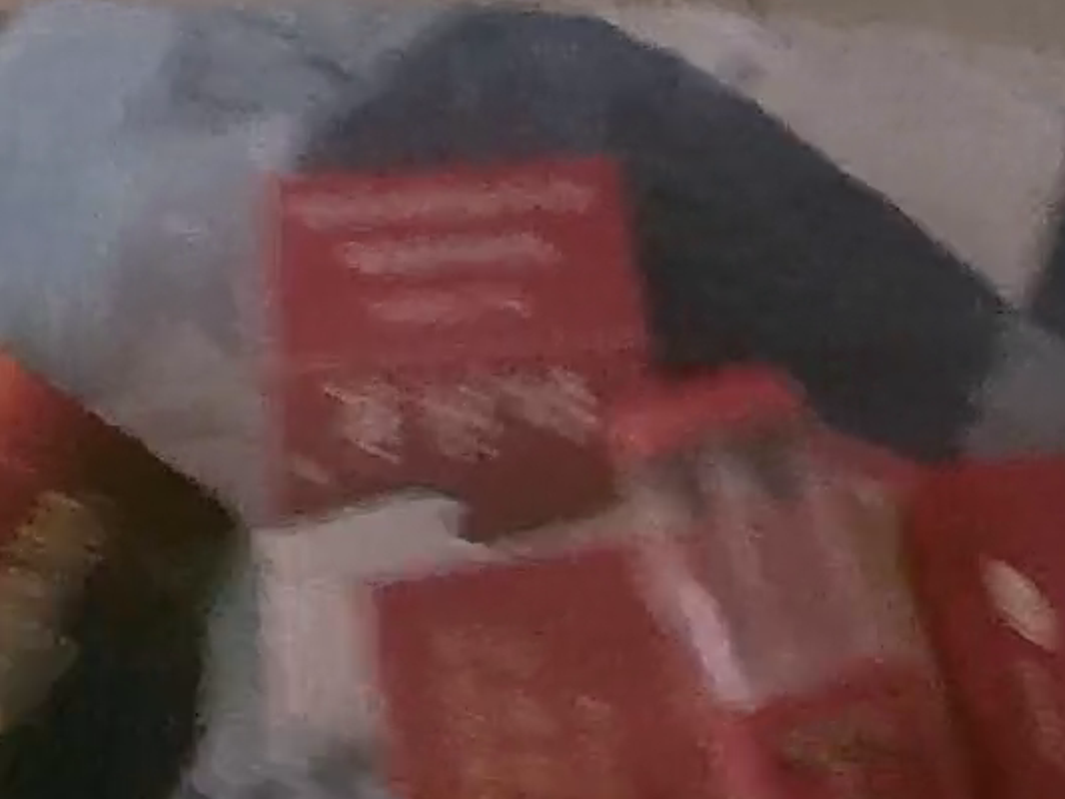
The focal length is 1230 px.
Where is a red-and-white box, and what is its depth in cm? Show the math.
Location: (452, 320)
Edge pixels: (273, 354), (648, 340)
Size in pixels = √((648 - 273)² + (354 - 340)²) = 375 px
Physical size ≈ 5.5 cm
Distance from the camera = focal length · physical size / size in pixels = 1230 · 5.5 / 375 = 18.0 cm
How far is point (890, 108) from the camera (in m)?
0.240
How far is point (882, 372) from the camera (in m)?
0.210
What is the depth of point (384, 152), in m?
0.217
